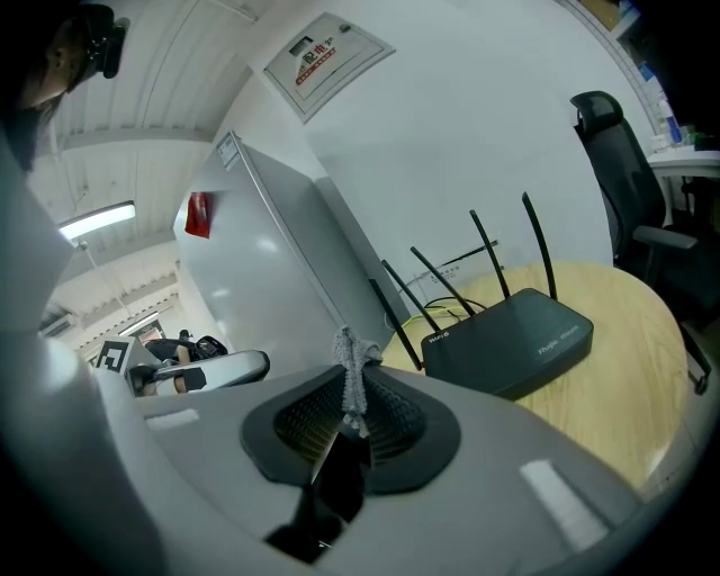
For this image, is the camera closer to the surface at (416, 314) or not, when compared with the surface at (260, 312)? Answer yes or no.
No
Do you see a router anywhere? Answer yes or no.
Yes
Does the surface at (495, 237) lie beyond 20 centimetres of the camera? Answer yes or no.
Yes
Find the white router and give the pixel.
I can't see the white router here.
